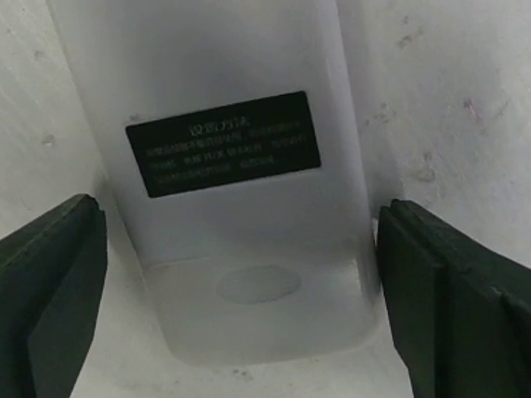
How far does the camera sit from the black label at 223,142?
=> 124mm.
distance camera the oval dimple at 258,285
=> 139mm.
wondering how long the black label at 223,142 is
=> 36mm.
